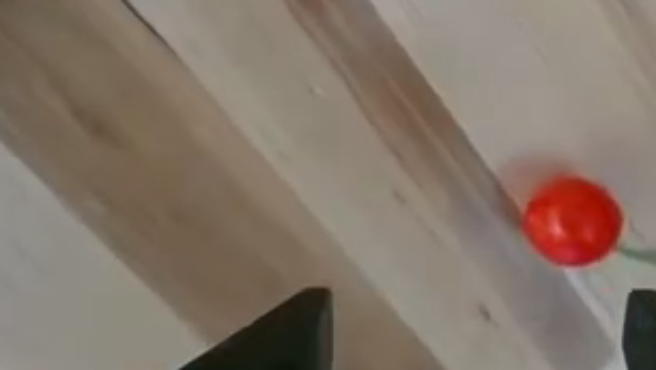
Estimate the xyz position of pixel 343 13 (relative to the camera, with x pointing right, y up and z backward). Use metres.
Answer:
(0.004, 0.041, -0.169)

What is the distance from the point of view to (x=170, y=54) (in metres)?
0.17

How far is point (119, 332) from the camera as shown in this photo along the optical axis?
185 millimetres

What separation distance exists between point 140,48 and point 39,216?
47 mm

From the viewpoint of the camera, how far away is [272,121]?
17.4 centimetres

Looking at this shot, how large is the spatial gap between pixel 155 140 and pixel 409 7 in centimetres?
6.9

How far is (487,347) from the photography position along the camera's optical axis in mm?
195

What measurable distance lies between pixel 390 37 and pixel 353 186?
0.04m

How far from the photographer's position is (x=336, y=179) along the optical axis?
0.18 metres

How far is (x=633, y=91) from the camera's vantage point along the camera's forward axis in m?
0.18

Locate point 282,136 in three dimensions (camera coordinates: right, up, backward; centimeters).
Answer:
(-1.0, 1.2, -17.5)

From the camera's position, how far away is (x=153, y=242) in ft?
0.59

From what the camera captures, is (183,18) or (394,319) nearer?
(183,18)

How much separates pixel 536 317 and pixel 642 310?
103 millimetres

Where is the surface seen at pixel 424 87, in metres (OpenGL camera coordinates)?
(0.025, 0.025, -0.175)

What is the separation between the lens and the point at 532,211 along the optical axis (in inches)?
6.85

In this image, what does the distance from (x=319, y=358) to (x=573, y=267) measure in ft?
0.40

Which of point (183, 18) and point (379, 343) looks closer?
point (183, 18)

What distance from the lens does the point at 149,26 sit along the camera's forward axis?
166 millimetres

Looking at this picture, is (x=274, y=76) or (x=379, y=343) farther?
(x=379, y=343)

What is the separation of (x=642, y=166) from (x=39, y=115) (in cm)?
15.4
